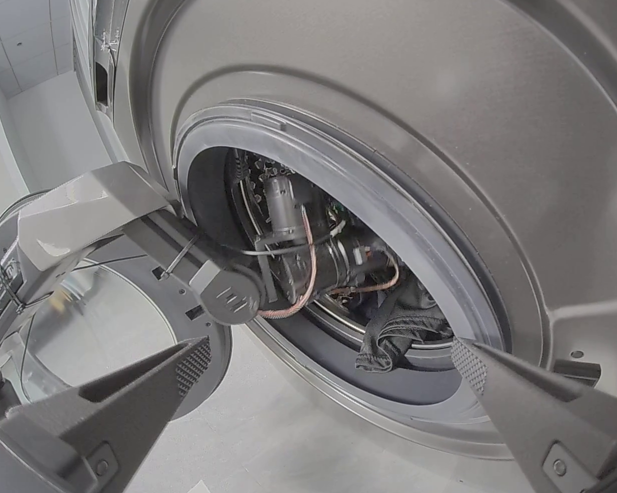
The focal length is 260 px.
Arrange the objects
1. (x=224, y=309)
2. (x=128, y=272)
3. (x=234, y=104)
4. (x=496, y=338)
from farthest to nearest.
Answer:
(x=128, y=272) → (x=224, y=309) → (x=234, y=104) → (x=496, y=338)

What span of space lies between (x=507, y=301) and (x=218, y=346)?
393 millimetres

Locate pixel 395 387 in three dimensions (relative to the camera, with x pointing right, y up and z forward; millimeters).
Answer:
(91, -155, 259)

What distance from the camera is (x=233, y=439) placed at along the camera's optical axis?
0.61 metres

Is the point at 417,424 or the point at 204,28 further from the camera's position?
the point at 417,424

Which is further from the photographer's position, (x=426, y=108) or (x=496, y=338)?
(x=496, y=338)

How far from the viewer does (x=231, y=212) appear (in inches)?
12.34

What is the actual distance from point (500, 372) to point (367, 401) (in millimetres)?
249

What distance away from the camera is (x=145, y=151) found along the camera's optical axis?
0.842ft

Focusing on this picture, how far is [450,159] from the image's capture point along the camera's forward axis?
0.214ft

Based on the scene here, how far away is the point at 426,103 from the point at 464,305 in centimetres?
7.6

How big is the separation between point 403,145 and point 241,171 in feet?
0.76

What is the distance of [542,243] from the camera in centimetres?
5.9

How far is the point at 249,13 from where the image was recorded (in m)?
0.07

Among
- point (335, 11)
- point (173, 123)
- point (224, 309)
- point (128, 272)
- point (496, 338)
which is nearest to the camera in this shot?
point (335, 11)

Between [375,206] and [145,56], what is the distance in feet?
0.62

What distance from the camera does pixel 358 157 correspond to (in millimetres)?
86

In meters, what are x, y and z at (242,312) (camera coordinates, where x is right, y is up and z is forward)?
(-0.061, -0.062, 0.236)

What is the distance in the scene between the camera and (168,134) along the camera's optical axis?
0.20 m

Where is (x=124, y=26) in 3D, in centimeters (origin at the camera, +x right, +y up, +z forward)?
(-13.4, 14.7, 12.0)

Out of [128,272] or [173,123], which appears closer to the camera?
[173,123]

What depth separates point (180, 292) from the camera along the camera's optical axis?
34.4 centimetres

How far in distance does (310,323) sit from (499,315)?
11.98 inches
